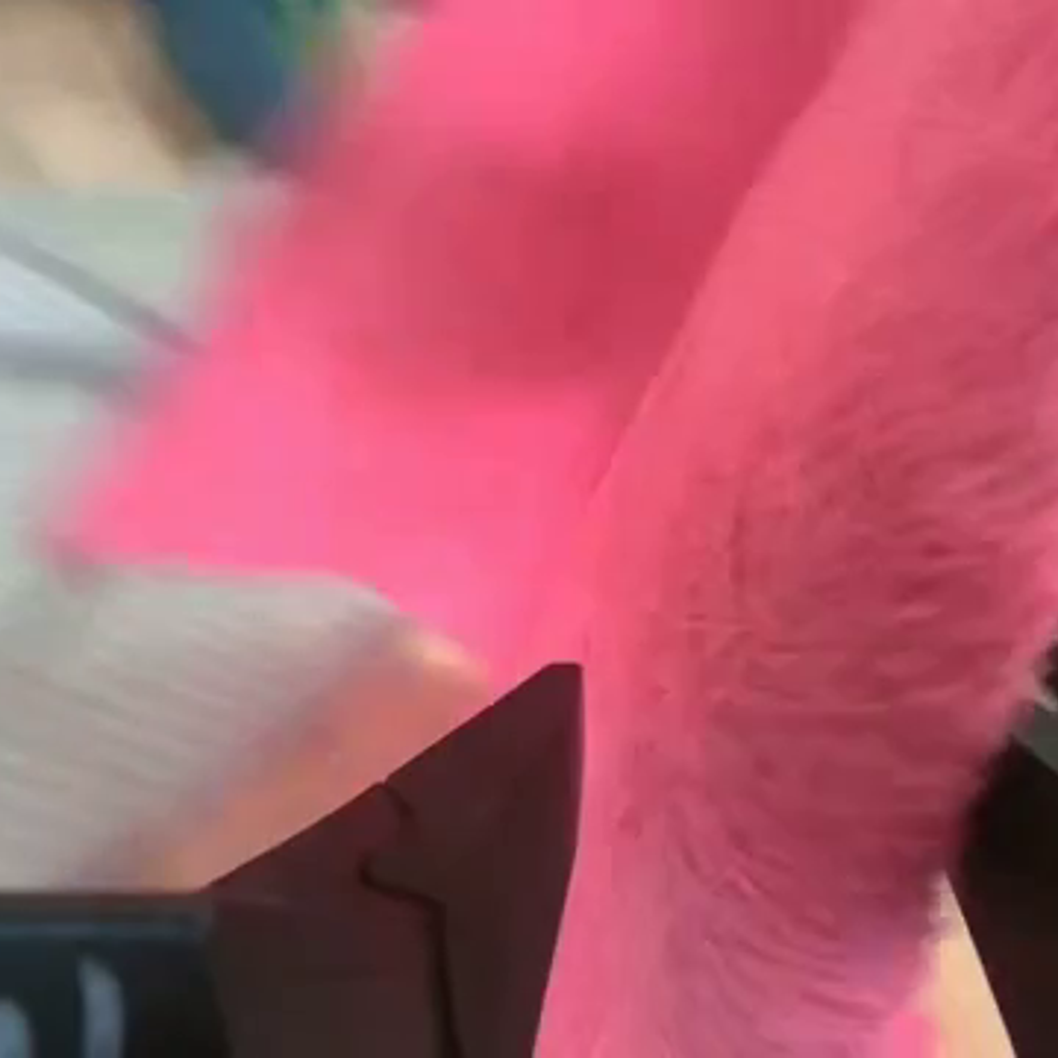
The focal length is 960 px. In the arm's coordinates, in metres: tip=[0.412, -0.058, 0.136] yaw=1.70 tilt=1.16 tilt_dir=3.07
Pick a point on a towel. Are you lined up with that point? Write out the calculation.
Towel: at (897, 442)
Spot straight below the gripper: (755, 698)
Offset right in the picture ~ -0.009 m, after correcting for the viewing angle (in raw pixels, the point is right of the landing spot)
Offset up in the picture ~ -0.001 m
Picture right, in the arm's axes = (cos(yaw), sin(yaw)) = (cos(1.70), sin(1.70)) = (-0.129, 0.992)
Picture up, in the arm's axes = (-sin(yaw), cos(yaw)) = (-0.992, -0.129)
Move = offset right * picture right + offset up * picture up = -0.009 * (-0.129, 0.992) + (-0.001) * (-0.992, -0.129) = (0.002, -0.009) m
Goal = tip + move = (0.412, -0.058) + (0.002, -0.009) = (0.414, -0.067) m
Distance to move = sqrt(0.002**2 + (-0.009)**2) = 0.009 m
Lined up (within 0.02 m)? 0.009 < 0.02, so yes
